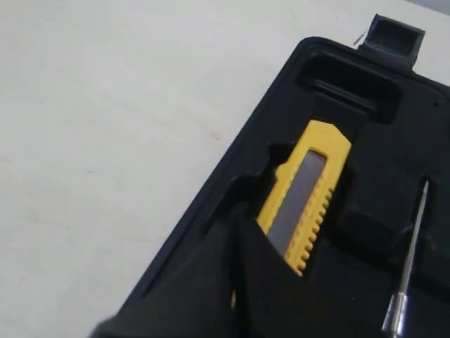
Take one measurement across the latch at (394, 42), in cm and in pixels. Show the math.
Physical span ≈ 3.0 cm
Edge pixels: (368, 32), (417, 52)
Apparent span = sqrt((417 - 368)^2 + (52 - 32)^2) = 53 px
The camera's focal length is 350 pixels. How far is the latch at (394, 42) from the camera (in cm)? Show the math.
Distance from the camera = focal length * physical span / apparent span = 350 * 3.0 / 53 = 19.8 cm
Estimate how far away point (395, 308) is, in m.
0.125
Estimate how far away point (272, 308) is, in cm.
6.3
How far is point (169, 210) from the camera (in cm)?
15.4
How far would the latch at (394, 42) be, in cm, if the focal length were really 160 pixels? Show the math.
Distance from the camera = focal length * physical span / apparent span = 160 * 3.0 / 53 = 9.1 cm
